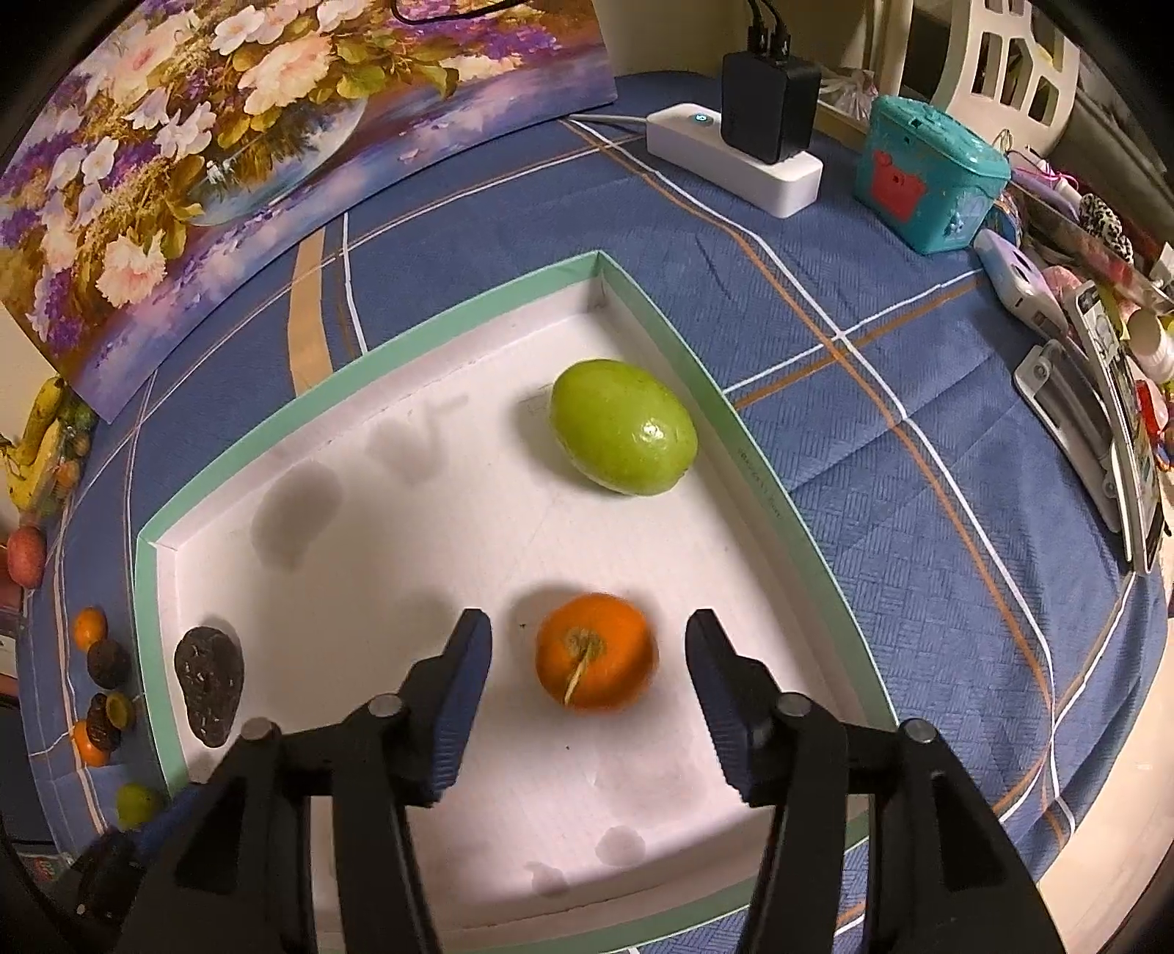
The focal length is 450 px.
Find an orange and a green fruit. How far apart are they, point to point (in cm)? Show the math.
Orange: at (596, 647), depth: about 11.5 cm
Green fruit: at (621, 425), depth: about 13.1 cm
Gap in the image plane: about 6.1 cm
Depth gap = 13.1 - 11.5 = 1.6 cm
Distance = sqrt(gap in the image plane^2 + depth gap^2) = sqrt(6.1^2 + 1.6^2) = 6.3 cm
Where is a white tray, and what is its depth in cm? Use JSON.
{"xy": [413, 492], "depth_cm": 17.2}
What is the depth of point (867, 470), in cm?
15.0
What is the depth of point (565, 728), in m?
0.136
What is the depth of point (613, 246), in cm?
20.3
